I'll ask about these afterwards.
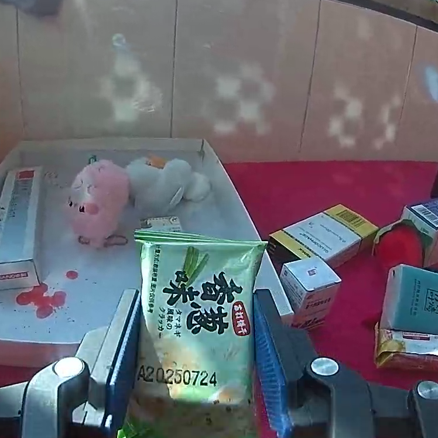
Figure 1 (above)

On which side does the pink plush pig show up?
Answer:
Left.
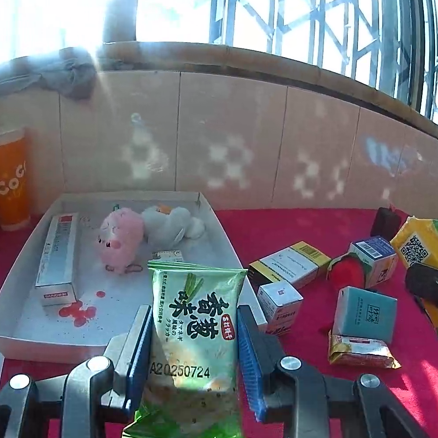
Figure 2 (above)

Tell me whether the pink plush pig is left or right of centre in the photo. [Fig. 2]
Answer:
Left.
